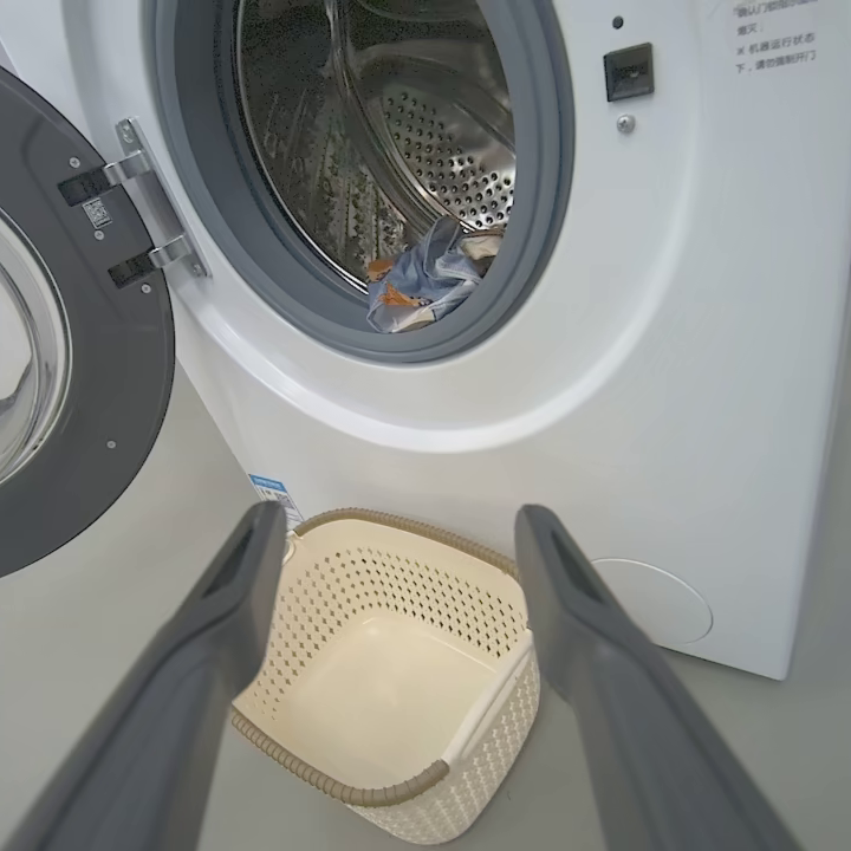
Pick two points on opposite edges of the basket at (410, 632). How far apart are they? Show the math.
Actual size: about 22.1 cm
Edges: (351, 806), (445, 532)
Size in pixels = sqrt((445 - 351)^2 + (806 - 532)^2) = 290 px
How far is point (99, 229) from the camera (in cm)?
45.8
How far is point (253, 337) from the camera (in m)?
0.535
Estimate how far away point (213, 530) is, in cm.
85.1
